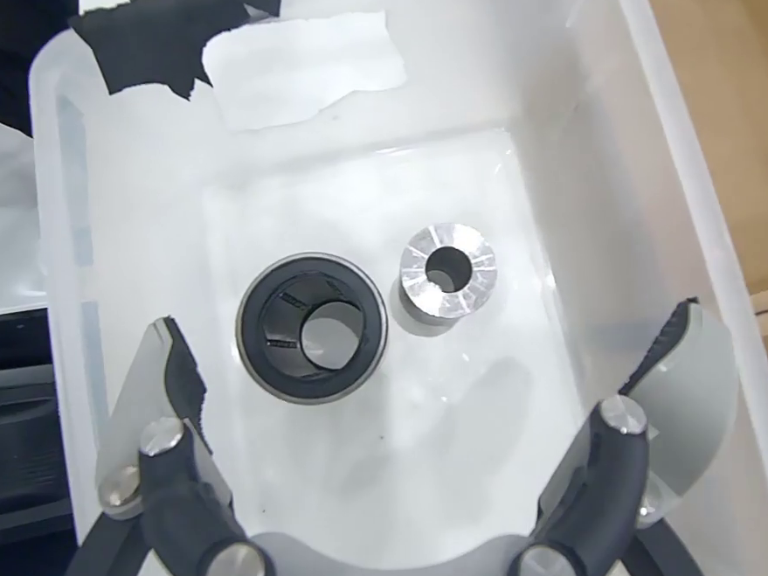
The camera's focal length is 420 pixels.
**Question:** How wide should I open the fingers to get around the smaller silver metal bushing @ column 446, row 274?
**Answer:** approx. 3.8 centimetres

